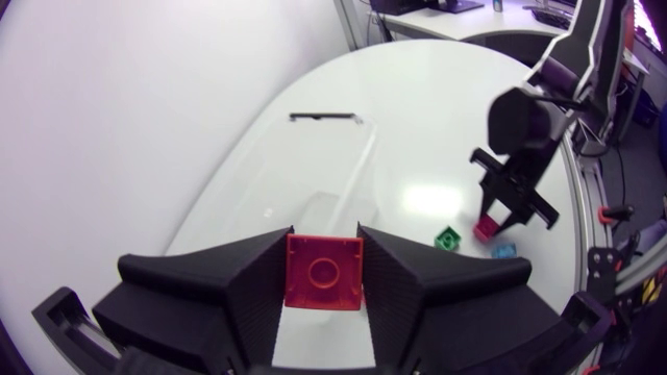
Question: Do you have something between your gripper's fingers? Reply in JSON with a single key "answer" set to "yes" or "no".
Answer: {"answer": "yes"}

Question: Which is the more faraway one, the red brick at (325, 271) or the spot at pixel (202, 94)?
Answer: The spot at pixel (202, 94).

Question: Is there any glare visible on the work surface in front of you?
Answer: Yes, there is a bright patch of reflected light on the white tabletop.

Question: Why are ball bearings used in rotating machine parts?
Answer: They reduce friction by letting the parts roll against each other instead of sliding.

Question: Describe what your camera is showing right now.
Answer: A dark gripper holds a red block above a white table, where a few small colored blocks lie near another robot arm.

